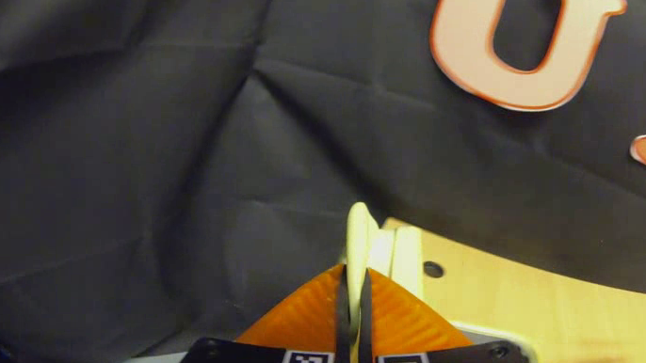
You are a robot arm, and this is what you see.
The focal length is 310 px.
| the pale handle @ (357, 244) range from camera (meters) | 0.138 |
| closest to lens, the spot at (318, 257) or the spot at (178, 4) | spot at (178, 4) |
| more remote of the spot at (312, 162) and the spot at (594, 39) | spot at (312, 162) |
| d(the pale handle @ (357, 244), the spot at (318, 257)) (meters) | 0.661 |
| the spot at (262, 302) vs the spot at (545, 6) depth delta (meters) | 0.550 |
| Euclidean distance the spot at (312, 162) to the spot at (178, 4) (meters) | 0.479 |
